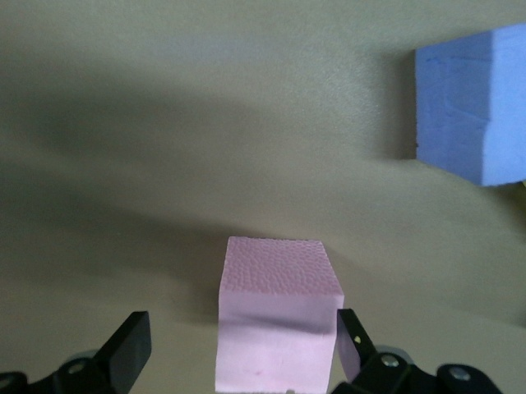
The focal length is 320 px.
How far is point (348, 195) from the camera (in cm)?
19.5
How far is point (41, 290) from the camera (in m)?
0.210
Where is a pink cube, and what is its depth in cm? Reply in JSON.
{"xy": [275, 315], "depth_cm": 15.1}
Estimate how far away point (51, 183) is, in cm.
18.8
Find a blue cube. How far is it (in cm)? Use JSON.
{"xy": [472, 107], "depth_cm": 13.4}
